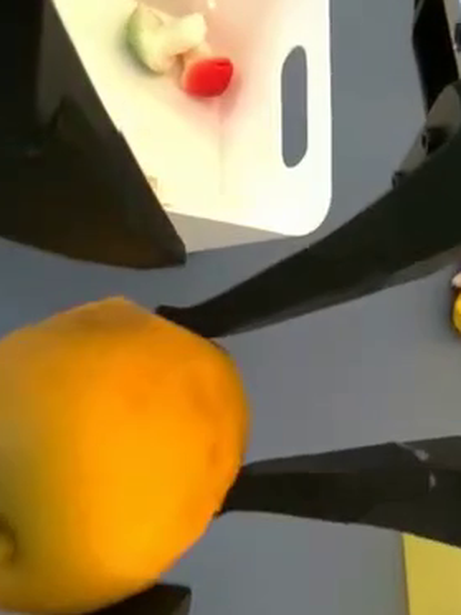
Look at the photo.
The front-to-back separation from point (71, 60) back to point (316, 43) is 8 inches.
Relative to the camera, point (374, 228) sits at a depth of 4 inches.
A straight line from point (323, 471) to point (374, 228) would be 2 inches long.
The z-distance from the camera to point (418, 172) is 4 inches.
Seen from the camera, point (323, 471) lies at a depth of 4 inches.
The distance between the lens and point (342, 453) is 5 inches.
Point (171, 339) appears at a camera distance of 4 inches.
